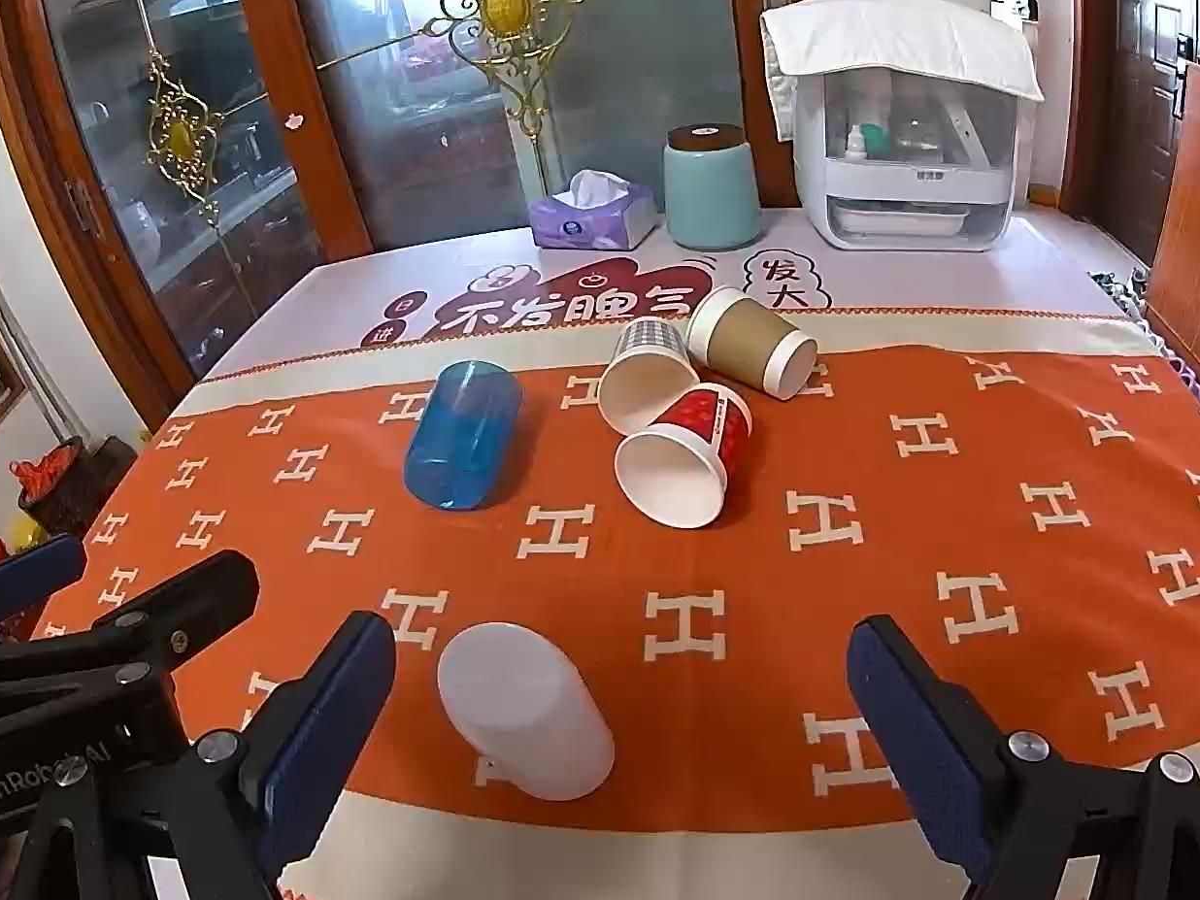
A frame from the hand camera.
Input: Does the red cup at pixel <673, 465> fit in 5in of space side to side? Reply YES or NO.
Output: YES
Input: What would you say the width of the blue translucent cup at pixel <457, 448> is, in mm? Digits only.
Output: 67
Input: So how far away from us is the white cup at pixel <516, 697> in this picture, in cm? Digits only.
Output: 22.2
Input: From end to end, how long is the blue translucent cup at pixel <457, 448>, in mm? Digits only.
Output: 117
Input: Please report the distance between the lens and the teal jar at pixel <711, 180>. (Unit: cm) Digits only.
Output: 61.8
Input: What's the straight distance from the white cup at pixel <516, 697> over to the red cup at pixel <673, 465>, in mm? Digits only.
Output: 188
